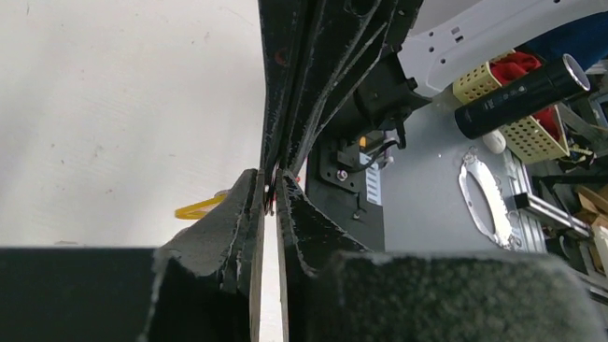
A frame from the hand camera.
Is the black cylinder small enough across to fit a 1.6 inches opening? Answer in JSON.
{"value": false}
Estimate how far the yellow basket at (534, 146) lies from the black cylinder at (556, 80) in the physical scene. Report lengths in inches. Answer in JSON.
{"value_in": 9.9}
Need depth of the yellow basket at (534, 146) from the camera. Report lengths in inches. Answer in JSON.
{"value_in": 33.9}
